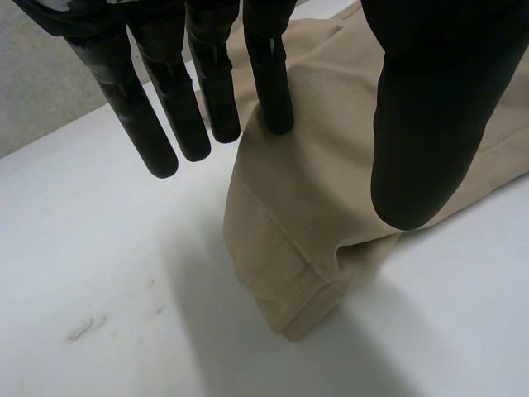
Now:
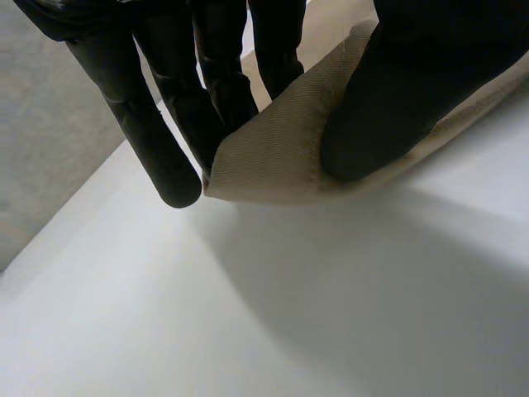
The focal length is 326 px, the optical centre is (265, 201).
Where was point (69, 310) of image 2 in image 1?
[15, 203]
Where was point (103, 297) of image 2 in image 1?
[39, 199]
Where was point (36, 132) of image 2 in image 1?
[33, 80]
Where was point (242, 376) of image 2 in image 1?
[83, 234]
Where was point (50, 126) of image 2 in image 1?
[46, 79]
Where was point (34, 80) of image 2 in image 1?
[44, 43]
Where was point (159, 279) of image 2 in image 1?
[73, 195]
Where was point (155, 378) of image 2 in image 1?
[48, 234]
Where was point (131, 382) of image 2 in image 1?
[35, 235]
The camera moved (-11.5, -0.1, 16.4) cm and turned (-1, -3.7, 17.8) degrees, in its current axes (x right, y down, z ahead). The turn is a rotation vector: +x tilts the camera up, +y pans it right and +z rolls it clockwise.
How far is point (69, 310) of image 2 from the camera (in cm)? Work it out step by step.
Same point in image 1: (15, 203)
Lens distortion: small
Corrected for the turn = (15, 203) rotated by (1, 3.7, -17.8) degrees = (58, 267)
Disparity in y = 267 - 310 = -43 px
Pixels from centre = 267 - 201 = 66 px
Depth = (focal length * move down - pixels from centre * move ahead) / disparity = (326 * (-0.1) - 66 * 16.4) / (-43) = (-32.6 - 1082.4) / (-43) = -1115 / (-43) = 25.9 cm
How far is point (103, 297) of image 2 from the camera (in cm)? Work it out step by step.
Same point in image 1: (39, 199)
Lens distortion: small
Corrected for the turn = (39, 199) rotated by (1, 3.7, -17.8) degrees = (78, 257)
Disparity in y = 257 - 297 = -40 px
Pixels from centre = 257 - 201 = 56 px
Depth = (focal length * move down - pixels from centre * move ahead) / disparity = (326 * (-0.1) - 56 * 16.4) / (-40) = (-32.6 - 918.4) / (-40) = -951 / (-40) = 23.8 cm
